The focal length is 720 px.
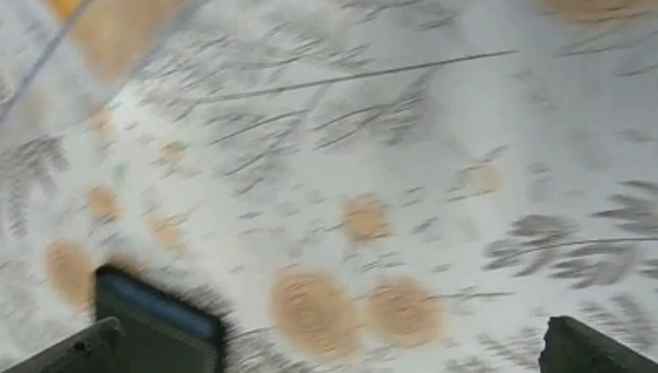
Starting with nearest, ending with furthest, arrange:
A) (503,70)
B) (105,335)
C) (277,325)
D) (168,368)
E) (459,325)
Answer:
(105,335)
(503,70)
(459,325)
(277,325)
(168,368)

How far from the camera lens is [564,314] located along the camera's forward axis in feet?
0.753

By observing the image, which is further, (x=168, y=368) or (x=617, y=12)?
(x=168, y=368)

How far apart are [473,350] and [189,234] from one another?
0.130m

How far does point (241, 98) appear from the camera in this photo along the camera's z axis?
26.8 centimetres

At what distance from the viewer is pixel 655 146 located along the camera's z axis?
0.651 ft

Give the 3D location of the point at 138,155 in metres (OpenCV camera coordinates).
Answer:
(-0.081, -0.013, 0.308)

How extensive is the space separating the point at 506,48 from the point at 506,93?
0.52 inches

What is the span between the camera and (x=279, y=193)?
0.900 ft

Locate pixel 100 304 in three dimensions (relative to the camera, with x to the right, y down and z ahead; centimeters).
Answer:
(-11.0, 5.7, 34.3)

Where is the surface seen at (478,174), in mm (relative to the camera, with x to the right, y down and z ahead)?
(48, -3, 229)

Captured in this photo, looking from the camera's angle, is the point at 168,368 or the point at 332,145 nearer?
the point at 332,145

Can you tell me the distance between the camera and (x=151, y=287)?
33.4 centimetres

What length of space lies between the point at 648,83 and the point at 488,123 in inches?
1.87

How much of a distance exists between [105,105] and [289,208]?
0.317 ft

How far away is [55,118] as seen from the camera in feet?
1.077

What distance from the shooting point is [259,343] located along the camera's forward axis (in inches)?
12.20

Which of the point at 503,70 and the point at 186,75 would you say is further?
the point at 186,75

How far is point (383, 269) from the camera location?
262 mm

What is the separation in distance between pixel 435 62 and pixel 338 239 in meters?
0.078

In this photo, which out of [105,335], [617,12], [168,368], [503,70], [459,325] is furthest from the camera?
[168,368]

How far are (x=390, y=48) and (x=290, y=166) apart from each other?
0.062 m

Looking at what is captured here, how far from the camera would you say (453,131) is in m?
0.229
